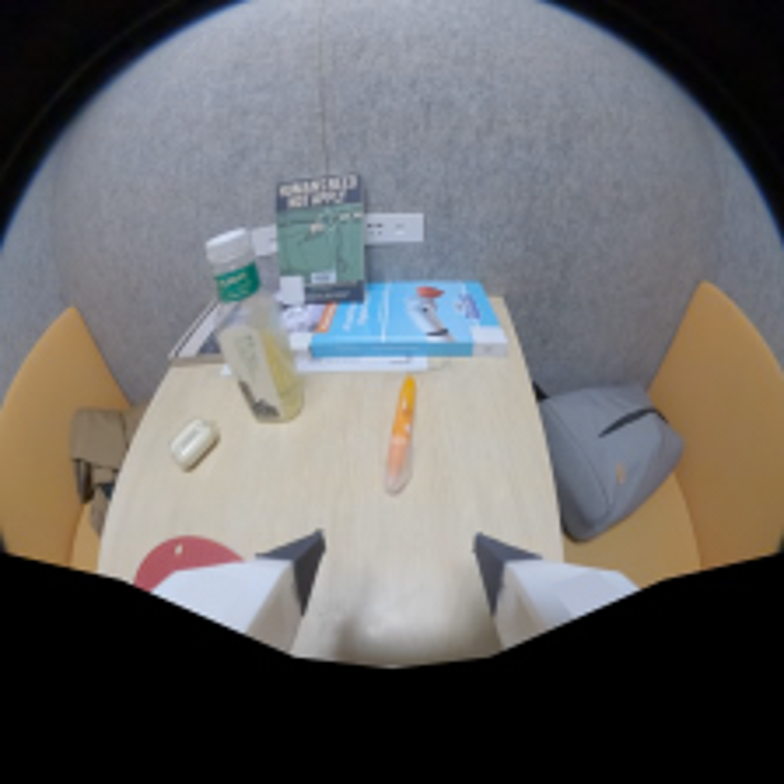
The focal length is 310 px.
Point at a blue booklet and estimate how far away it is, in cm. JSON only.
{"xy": [407, 316], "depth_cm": 42.1}
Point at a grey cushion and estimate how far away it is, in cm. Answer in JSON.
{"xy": [610, 446], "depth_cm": 41.0}
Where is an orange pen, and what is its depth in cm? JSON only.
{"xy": [397, 463], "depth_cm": 26.1}
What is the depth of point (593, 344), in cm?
58.0
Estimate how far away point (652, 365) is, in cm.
60.8
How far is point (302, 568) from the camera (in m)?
0.099
